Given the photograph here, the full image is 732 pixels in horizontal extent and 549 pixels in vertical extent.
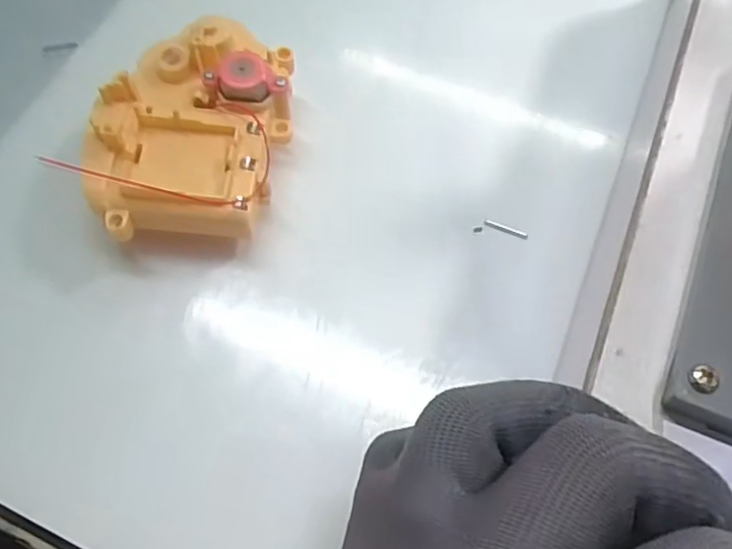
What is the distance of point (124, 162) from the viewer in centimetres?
23.8

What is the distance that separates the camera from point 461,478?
13.1 cm

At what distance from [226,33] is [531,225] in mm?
149

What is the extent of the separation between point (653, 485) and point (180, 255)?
0.19m

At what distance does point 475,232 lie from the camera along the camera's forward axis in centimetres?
25.7

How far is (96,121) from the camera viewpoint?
23.9 centimetres

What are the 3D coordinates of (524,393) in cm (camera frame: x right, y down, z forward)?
(3.5, 2.6, 13.9)

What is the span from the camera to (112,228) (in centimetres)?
23.5

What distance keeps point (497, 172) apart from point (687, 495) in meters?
0.17

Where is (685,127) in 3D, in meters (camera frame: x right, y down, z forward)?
(0.097, -0.044, 0.191)

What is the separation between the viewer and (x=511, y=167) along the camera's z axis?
0.27 m

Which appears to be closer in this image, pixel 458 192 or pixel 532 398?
pixel 532 398

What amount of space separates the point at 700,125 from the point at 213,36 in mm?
183

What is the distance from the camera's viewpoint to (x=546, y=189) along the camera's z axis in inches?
10.46

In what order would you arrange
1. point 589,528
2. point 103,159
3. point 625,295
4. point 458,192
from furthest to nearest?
1. point 458,192
2. point 103,159
3. point 625,295
4. point 589,528

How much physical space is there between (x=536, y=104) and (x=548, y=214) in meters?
0.06

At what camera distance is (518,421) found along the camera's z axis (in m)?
0.14

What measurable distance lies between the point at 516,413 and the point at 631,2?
0.25 metres

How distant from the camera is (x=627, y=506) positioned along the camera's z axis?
0.12m

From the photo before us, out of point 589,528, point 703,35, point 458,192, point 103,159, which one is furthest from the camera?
point 458,192

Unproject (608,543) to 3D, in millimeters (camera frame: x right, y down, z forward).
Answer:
(44, 49, 115)

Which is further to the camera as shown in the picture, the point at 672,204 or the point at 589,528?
the point at 672,204
